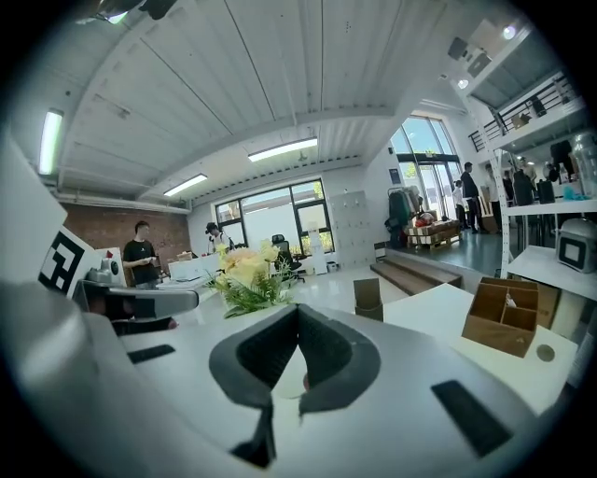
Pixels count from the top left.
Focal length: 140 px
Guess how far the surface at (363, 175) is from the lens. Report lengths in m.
3.450
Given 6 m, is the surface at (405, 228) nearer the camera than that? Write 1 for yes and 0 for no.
1
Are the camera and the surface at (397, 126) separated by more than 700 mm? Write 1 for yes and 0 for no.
1
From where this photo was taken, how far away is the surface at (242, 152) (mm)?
2411
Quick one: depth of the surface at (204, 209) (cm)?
395.7
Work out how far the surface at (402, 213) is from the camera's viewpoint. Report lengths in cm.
292.1
